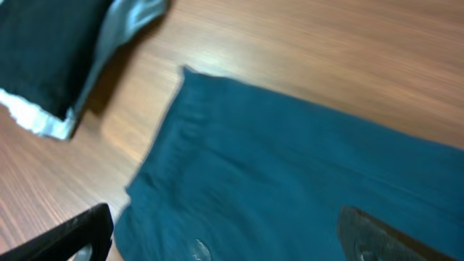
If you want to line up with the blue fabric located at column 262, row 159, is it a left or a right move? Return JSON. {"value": "right"}
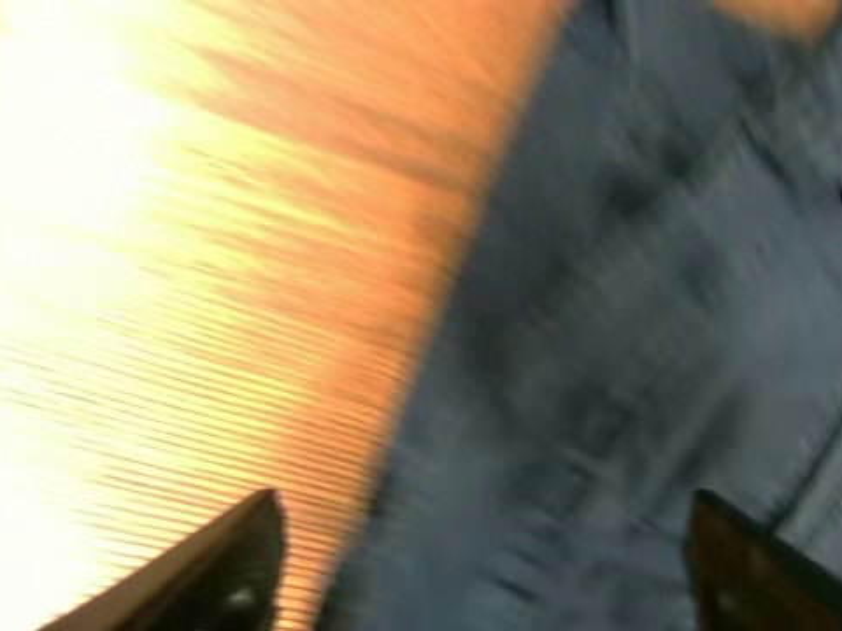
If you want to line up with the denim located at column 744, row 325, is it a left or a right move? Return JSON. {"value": "right"}
